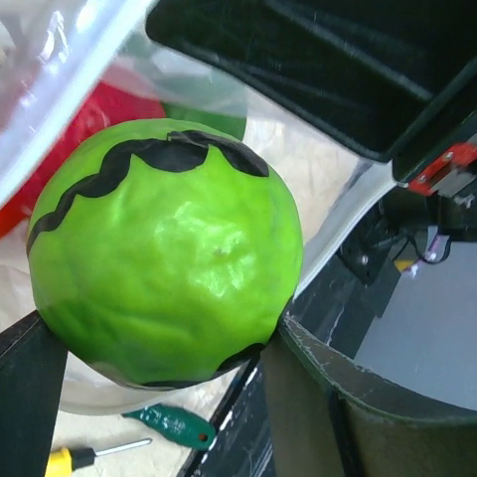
What's the range from the camera to the green fruit at <165, 238>?
Answer:
The z-distance from the camera to the green fruit at <165, 238> is 97 millimeters.
